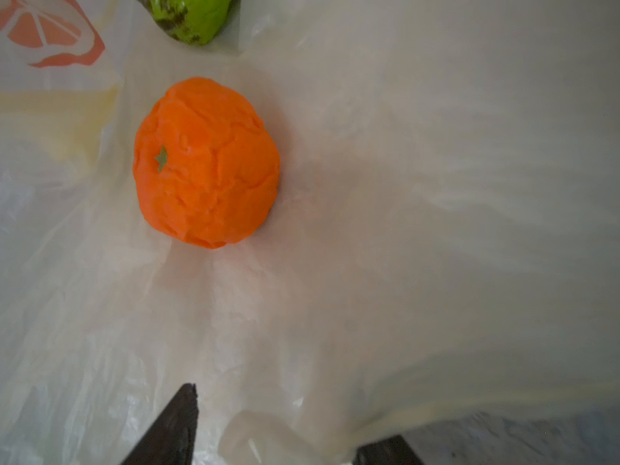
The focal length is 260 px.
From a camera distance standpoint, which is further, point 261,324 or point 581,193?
point 261,324

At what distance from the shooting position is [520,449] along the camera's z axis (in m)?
0.085

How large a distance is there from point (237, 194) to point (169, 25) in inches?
4.12

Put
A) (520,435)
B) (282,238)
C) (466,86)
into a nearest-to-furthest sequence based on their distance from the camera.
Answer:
(520,435), (466,86), (282,238)

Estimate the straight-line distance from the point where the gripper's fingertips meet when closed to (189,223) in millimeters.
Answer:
69

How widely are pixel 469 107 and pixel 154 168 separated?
0.127 metres

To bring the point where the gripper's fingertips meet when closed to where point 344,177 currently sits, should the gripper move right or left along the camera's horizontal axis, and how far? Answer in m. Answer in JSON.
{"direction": "right", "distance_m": 0.029}

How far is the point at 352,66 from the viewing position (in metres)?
0.127

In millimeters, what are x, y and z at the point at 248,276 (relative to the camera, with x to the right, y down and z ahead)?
(-35, 23, 143)

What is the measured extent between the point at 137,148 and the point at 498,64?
14.8cm

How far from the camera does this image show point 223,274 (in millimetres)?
150

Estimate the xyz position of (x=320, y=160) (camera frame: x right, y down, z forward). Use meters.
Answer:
(0.004, -0.032, 0.131)

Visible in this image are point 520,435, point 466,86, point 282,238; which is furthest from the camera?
point 282,238

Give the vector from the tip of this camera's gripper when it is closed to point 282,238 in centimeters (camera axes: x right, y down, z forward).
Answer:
(-0.2, -5.2, 4.6)

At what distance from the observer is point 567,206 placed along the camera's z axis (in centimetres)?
9.4

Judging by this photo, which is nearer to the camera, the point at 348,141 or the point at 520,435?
the point at 520,435

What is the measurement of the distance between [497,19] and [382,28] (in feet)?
0.134

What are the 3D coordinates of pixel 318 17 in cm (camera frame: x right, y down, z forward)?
(0.3, -10.0, 13.8)

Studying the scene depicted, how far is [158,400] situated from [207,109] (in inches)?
6.39

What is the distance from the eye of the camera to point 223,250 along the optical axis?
15.1 centimetres

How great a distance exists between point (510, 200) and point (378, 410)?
83 mm

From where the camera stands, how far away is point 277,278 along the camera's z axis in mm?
135

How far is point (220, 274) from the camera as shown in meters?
0.151

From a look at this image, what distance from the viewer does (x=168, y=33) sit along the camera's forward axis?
0.141 m

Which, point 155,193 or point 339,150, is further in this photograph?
point 339,150

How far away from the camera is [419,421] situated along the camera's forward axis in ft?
0.308
